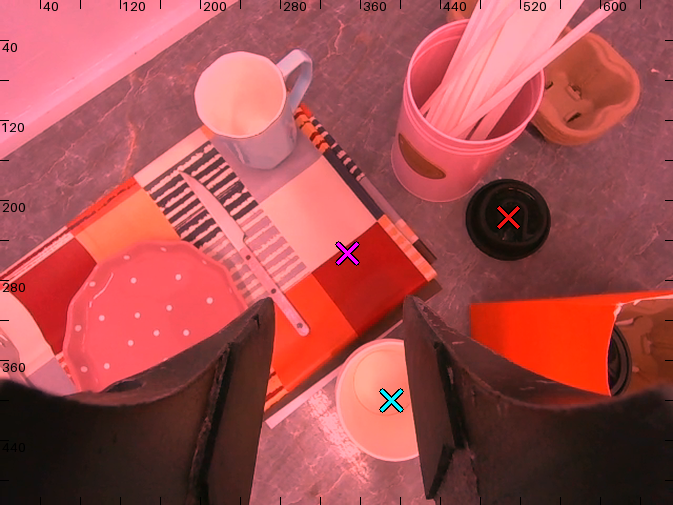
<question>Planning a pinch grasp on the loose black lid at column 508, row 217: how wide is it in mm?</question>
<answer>90</answer>
